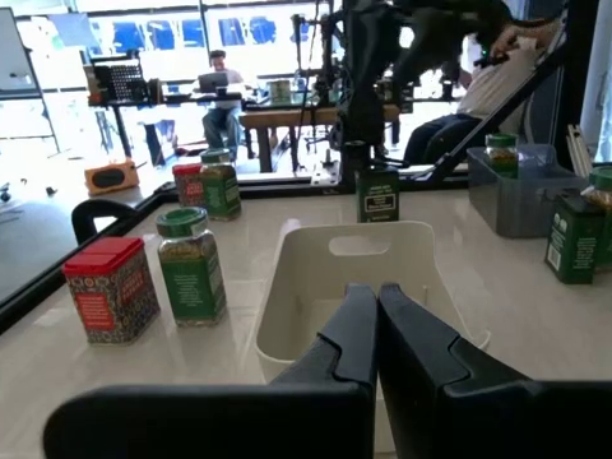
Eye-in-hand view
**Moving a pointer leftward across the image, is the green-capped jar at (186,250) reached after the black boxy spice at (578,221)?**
Yes

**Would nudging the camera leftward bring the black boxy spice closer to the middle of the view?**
No

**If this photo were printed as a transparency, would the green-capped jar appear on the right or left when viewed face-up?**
Left

